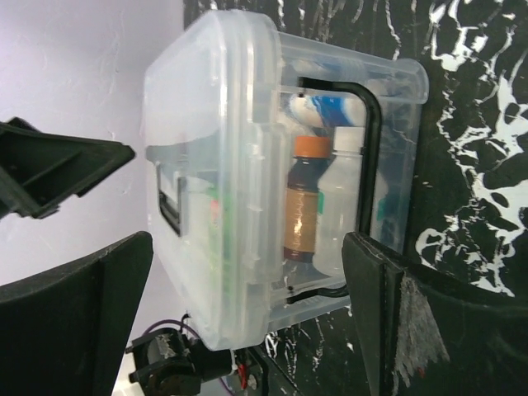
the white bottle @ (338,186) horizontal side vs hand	right
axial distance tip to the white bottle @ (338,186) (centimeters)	3
